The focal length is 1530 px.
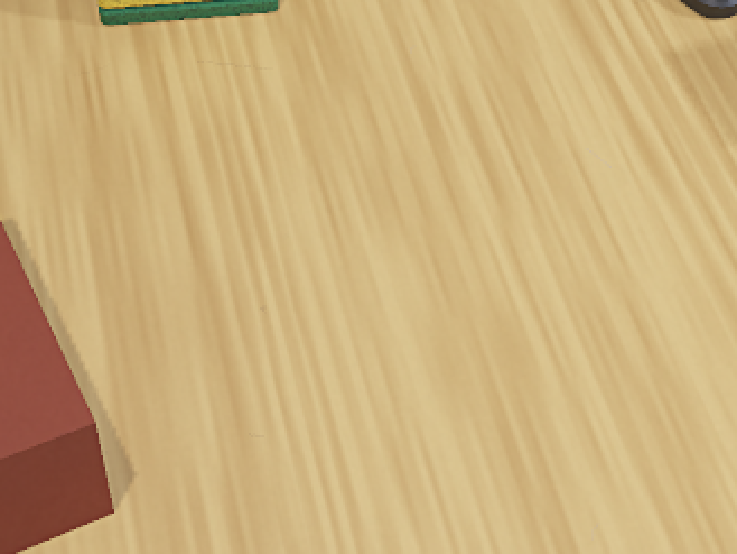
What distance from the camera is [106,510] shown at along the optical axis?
37.8 centimetres

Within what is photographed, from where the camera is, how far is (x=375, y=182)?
17.77 inches

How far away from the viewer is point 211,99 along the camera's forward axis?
18.62 inches

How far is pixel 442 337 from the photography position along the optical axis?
16.33 inches

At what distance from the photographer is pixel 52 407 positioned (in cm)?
35.4

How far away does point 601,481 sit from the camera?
386mm
